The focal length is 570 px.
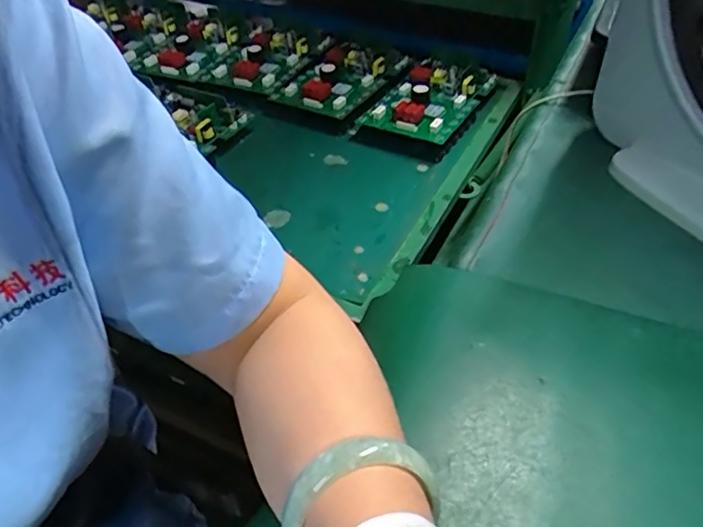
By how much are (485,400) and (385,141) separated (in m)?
0.469

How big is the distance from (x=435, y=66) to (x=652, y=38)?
408 mm

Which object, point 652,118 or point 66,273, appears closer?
point 66,273

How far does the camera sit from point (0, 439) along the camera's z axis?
252 millimetres

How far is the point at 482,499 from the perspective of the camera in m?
0.293

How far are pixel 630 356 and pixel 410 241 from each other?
0.908 ft

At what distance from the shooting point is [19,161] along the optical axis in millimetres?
224

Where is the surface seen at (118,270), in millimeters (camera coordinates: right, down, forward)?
(-111, 3, 274)

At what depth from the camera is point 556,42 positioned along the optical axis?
723 mm

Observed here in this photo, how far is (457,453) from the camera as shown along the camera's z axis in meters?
0.310

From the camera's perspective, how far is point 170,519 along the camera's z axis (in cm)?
39.5

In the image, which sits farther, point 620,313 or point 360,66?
point 360,66

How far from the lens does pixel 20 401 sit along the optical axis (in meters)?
0.254

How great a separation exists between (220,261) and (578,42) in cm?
56.1

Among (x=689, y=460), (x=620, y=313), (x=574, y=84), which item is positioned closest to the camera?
(x=689, y=460)

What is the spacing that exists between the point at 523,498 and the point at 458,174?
465 mm

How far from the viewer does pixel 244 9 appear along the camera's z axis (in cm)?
113.1

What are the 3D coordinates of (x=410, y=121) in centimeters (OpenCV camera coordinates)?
(7.2, -17.4, 70.5)

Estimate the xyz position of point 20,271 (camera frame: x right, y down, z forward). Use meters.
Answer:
(-0.139, 0.003, 0.241)

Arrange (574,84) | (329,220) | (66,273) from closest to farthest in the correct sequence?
(66,273) → (574,84) → (329,220)

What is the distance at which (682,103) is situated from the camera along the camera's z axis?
1.400 feet

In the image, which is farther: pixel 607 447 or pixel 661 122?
pixel 661 122

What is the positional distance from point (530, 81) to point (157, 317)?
0.665 metres
